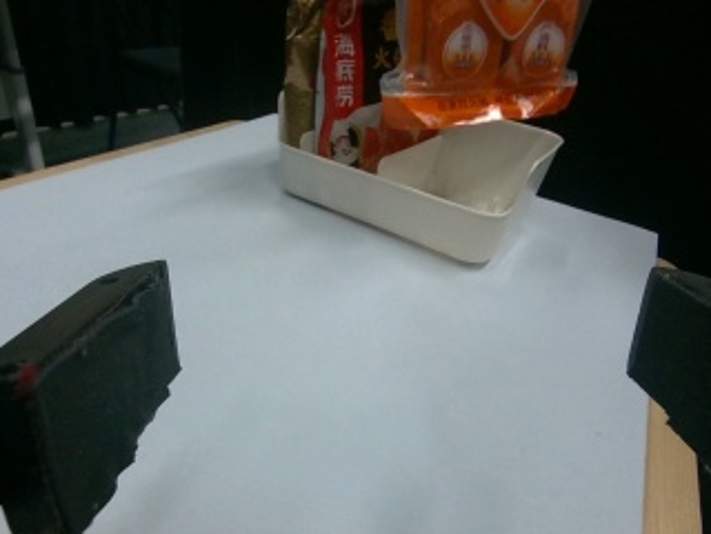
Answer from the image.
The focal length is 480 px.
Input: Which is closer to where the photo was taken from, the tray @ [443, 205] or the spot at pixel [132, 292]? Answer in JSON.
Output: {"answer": "spot at pixel [132, 292]"}
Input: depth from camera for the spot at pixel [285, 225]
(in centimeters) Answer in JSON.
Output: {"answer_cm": 41.4}
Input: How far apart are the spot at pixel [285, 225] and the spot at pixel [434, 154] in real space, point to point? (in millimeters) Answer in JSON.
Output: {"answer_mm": 179}
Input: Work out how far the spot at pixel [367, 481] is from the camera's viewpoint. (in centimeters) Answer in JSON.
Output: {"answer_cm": 22.1}
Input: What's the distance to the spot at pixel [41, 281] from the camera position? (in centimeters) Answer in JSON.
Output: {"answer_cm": 30.7}
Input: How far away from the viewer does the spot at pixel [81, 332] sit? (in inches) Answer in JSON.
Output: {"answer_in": 2.6}
